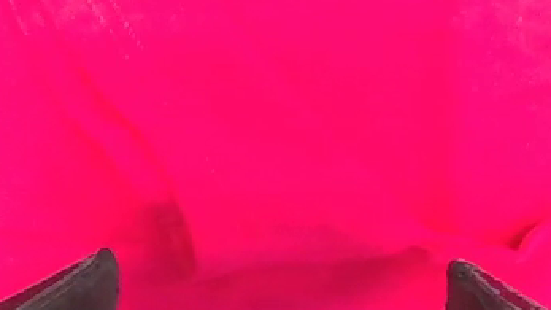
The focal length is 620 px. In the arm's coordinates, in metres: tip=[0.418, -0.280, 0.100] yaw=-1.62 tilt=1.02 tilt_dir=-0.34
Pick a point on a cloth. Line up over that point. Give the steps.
Cloth: pixel (297, 59)
Where the gripper would land: (199, 263)
Offset right in the image ≈ 0.036 m
Offset up in the image ≈ 0.078 m
Image right, in the arm's axes = (cos(yaw), sin(yaw)) = (cos(-1.62), sin(-1.62)) = (-0.049, -0.999)
Image up, in the arm's axes = (-sin(yaw), cos(yaw)) = (0.999, -0.049)
Move = offset right · image right + offset up · image up = 0.036 · (-0.049, -0.999) + 0.078 · (0.999, -0.049) = (0.076, -0.040) m
New position = tip + move = (0.418, -0.280) + (0.076, -0.040) = (0.494, -0.320) m
Length of the move = √(0.076² + (-0.040)²) = 0.086 m
Lined up before the move (within 0.02 m)? 0.086 ≥ 0.02, so no
